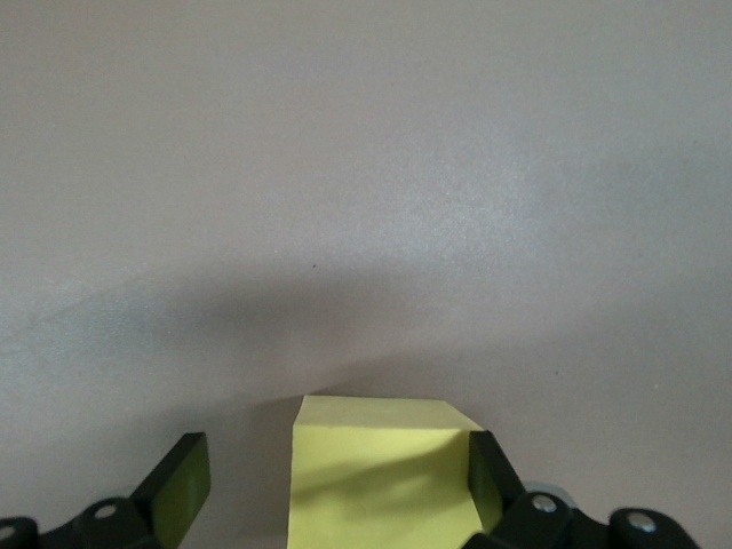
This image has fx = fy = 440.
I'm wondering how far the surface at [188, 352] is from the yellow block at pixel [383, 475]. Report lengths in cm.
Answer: Approx. 10.7 cm.
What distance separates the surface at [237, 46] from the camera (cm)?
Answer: Approx. 19.9 cm.
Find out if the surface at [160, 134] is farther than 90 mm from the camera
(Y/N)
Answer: Y.
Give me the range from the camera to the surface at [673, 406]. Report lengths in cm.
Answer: Approx. 20.2 cm.
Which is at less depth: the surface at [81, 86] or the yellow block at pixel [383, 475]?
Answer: The yellow block at pixel [383, 475].
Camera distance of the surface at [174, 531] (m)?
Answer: Approx. 0.122 m.
